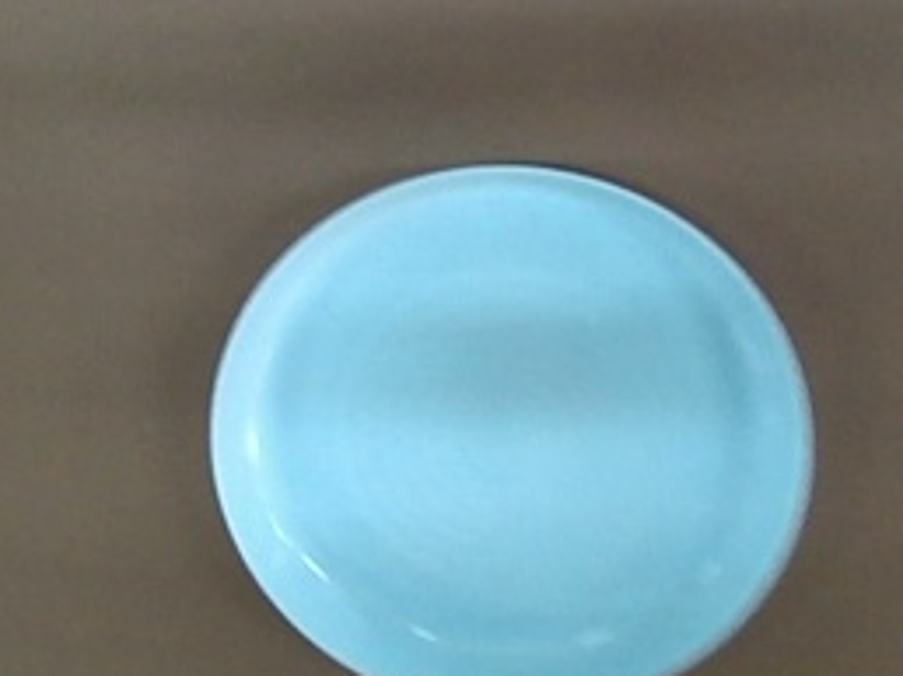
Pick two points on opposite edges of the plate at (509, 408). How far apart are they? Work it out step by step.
Real size ≈ 18.7 cm
Opposite edges: (211, 439), (810, 439)
Size in pixels = 810 - 211 = 599 px
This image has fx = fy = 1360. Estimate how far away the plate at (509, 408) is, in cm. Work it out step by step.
Distance = focal length * real size / size in pixels = 1360 * 18.7 / 599 = 42.5 cm
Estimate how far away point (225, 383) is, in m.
0.425
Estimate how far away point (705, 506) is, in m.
0.433
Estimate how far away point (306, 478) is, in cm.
44.4
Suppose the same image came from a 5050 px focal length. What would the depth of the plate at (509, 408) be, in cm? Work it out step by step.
Distance = focal length * real size / size in pixels = 5050 * 18.7 / 599 = 157.7 cm
